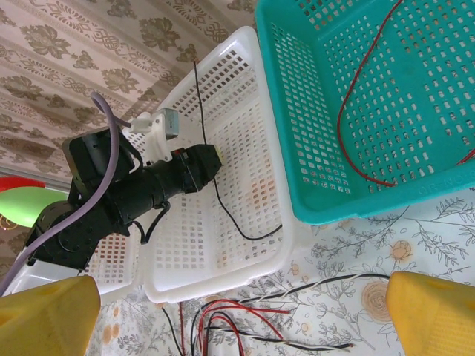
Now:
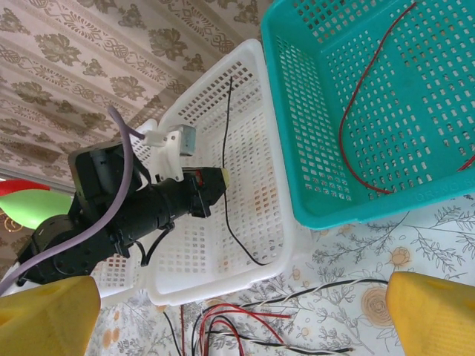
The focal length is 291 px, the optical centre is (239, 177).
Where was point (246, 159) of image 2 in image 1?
[242, 151]
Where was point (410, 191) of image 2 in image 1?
[411, 184]
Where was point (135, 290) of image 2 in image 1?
[133, 286]
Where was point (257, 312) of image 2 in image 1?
[256, 308]
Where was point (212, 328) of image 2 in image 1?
[211, 324]
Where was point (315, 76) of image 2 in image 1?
[312, 65]
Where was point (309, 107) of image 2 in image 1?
[306, 97]
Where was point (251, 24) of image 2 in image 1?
[246, 12]
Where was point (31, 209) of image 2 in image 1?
[26, 207]
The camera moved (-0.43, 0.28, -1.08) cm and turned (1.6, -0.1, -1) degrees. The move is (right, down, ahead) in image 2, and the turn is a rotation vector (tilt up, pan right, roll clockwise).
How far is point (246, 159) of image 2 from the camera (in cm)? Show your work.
In image 1: (242, 151)
Lens distortion: small
Without the rotation = (242, 151) rotated by (-1.6, 0.1, 1) degrees = (243, 159)
Disparity in x = 243 - 246 = -3 px, too small to triangulate
Estimated depth ≈ 50.9 cm
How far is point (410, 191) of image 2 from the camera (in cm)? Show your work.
In image 1: (411, 184)
Lens distortion: small
Without the rotation = (411, 184) rotated by (-1.6, 0.1, 1) degrees = (412, 195)
Disparity in y = 195 - 191 = 4 px, too small to triangulate
Estimated depth ≈ 21.9 cm
